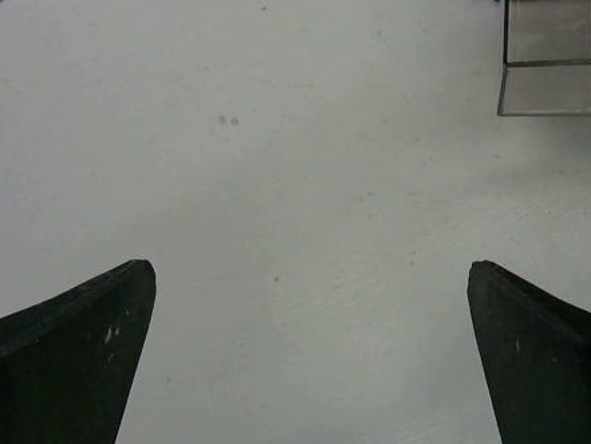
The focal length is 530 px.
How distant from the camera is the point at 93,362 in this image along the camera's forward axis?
0.12m

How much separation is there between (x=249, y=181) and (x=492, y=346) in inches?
11.96

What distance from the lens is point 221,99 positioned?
43.0 cm

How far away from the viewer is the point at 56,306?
109mm

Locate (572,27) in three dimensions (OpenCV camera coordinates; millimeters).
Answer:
(193, -136, 349)

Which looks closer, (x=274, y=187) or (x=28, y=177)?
(x=274, y=187)

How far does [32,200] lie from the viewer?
475mm

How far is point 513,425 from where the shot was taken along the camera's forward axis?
111 mm

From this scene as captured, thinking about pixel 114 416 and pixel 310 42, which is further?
pixel 310 42

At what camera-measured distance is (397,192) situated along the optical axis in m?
0.37

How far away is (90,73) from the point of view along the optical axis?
47.5 centimetres

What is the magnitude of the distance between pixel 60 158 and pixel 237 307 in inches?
8.46

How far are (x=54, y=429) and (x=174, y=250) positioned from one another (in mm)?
327

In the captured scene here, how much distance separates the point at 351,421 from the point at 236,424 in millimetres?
86

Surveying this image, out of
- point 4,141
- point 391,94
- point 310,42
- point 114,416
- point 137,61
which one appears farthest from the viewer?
point 4,141

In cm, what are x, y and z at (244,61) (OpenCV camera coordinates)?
(-4.1, -13.1, 42.9)

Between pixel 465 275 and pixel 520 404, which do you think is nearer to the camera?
pixel 520 404

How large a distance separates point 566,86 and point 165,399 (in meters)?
0.35

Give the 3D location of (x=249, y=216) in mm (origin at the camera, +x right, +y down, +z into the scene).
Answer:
(-35, -4, 408)

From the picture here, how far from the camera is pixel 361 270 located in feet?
1.23

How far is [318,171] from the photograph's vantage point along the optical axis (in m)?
0.40

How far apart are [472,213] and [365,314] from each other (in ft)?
0.34

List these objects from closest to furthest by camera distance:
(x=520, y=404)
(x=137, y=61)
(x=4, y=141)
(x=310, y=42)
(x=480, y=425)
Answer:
(x=520, y=404) → (x=480, y=425) → (x=310, y=42) → (x=137, y=61) → (x=4, y=141)
